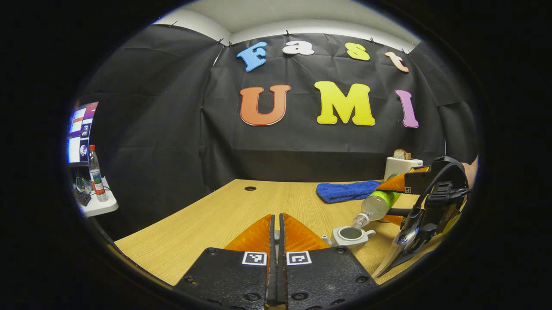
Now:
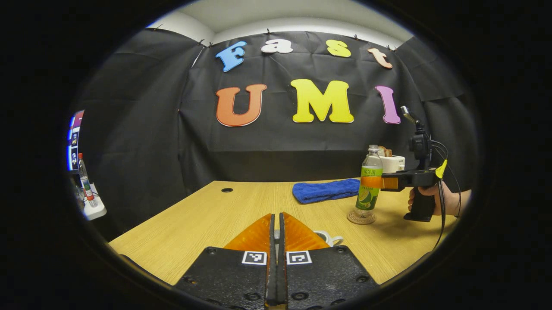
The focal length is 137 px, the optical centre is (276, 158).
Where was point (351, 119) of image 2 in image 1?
[372, 122]
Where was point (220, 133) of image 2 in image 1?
[244, 131]
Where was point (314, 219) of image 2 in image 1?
[341, 218]
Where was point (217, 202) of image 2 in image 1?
[240, 200]
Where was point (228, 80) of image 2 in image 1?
[251, 79]
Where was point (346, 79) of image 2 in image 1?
[367, 83]
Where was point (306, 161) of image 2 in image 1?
[329, 162]
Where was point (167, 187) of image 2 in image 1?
[186, 184]
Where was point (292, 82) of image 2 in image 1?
[316, 84]
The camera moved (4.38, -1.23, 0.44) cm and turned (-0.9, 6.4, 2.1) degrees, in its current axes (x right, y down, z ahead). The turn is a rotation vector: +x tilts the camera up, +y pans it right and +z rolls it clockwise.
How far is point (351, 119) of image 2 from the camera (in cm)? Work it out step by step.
In image 1: (372, 122)
Lens distortion: too large to triangulate
Estimated depth ≈ 64.3 cm
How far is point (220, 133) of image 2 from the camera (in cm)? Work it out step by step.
In image 1: (244, 131)
Lens distortion: too large to triangulate
Estimated depth ≈ 70.8 cm
